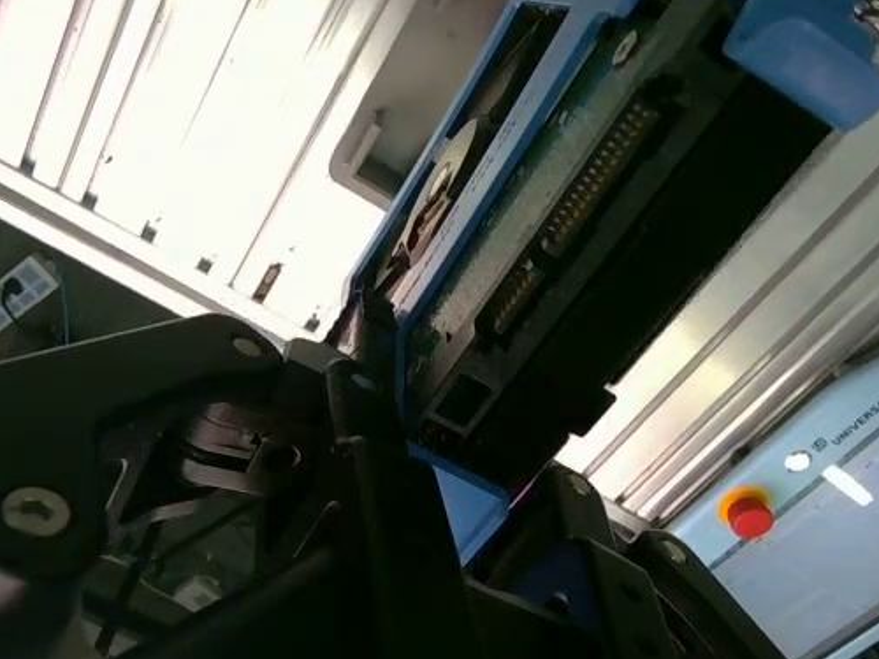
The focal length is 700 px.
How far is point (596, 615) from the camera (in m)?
0.09
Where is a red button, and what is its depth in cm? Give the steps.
Location: (751, 517)
Edges: (740, 498), (760, 537)
Size in pixels = sqrt((760 - 740)**2 + (537 - 498)**2) = 44 px
Physical size ~ 3.1 cm
Depth = focal length * physical size / size in pixels = 700 * 3.1 / 44 = 49.3 cm
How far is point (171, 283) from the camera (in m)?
0.47
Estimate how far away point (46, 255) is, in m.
1.32
